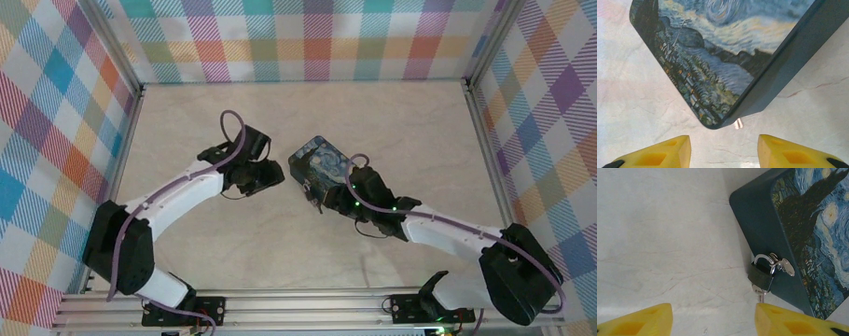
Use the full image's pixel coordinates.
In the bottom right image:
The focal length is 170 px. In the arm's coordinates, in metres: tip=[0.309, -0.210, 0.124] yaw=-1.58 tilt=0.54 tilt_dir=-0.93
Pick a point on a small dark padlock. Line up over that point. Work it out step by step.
Small dark padlock: at (762, 274)
Going straight down, the gripper lands at: (673, 269)
Error right in the picture: about 0.098 m
Error up in the picture: about -0.010 m
Picture right, in the arm's axes = (cos(yaw), sin(yaw)) = (cos(-1.58), sin(-1.58)) = (-0.009, -1.000)
Picture up, in the arm's axes = (-sin(yaw), cos(yaw)) = (1.000, -0.009)
Move = error right * picture right + error up * picture up = 0.098 * (-0.009, -1.000) + (-0.010) * (1.000, -0.009) = (-0.011, -0.098) m
Target = tip + move = (0.309, -0.210) + (-0.011, -0.098) = (0.298, -0.308) m
Distance to move = sqrt((-0.011)^2 + (-0.098)^2) = 0.099 m
Lined up before moving (within 0.02 m)? 0.099 >= 0.02, so no
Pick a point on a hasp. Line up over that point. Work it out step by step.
Hasp: at (786, 266)
Going straight down, the gripper lands at: (673, 269)
Error right in the picture: about 0.100 m
Error up in the picture: about 0.007 m
Picture right, in the arm's axes = (cos(yaw), sin(yaw)) = (cos(-1.58), sin(-1.58)) = (-0.009, -1.000)
Picture up, in the arm's axes = (-sin(yaw), cos(yaw)) = (1.000, -0.009)
Move = error right * picture right + error up * picture up = 0.100 * (-0.009, -1.000) + 0.007 * (1.000, -0.009) = (0.006, -0.100) m
Target = tip + move = (0.309, -0.210) + (0.006, -0.100) = (0.315, -0.310) m
Distance to move = sqrt(0.006^2 + (-0.100)^2) = 0.100 m
Lined up before moving (within 0.02 m)? 0.100 >= 0.02, so no
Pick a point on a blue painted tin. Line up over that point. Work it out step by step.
Blue painted tin: at (807, 228)
Going straight down, the gripper lands at: (673, 269)
Error right in the picture: about 0.108 m
Error up in the picture: about 0.045 m
Picture right, in the arm's axes = (cos(yaw), sin(yaw)) = (cos(-1.58), sin(-1.58)) = (-0.009, -1.000)
Picture up, in the arm's axes = (-sin(yaw), cos(yaw)) = (1.000, -0.009)
Move = error right * picture right + error up * picture up = 0.108 * (-0.009, -1.000) + 0.045 * (1.000, -0.009) = (0.044, -0.108) m
Target = tip + move = (0.309, -0.210) + (0.044, -0.108) = (0.353, -0.318) m
Distance to move = sqrt(0.044^2 + (-0.108)^2) = 0.117 m
Lined up before moving (within 0.02 m)? 0.117 >= 0.02, so no
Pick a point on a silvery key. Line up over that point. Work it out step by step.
Silvery key: at (761, 294)
Going straight down, the gripper lands at: (673, 269)
Error right in the picture: about 0.115 m
Error up in the picture: about -0.046 m
Picture right, in the arm's axes = (cos(yaw), sin(yaw)) = (cos(-1.58), sin(-1.58)) = (-0.009, -1.000)
Picture up, in the arm's axes = (-sin(yaw), cos(yaw)) = (1.000, -0.009)
Move = error right * picture right + error up * picture up = 0.115 * (-0.009, -1.000) + (-0.046) * (1.000, -0.009) = (-0.047, -0.115) m
Target = tip + move = (0.309, -0.210) + (-0.047, -0.115) = (0.262, -0.325) m
Distance to move = sqrt((-0.047)^2 + (-0.115)^2) = 0.124 m
Lined up before moving (within 0.02 m)? 0.124 >= 0.02, so no
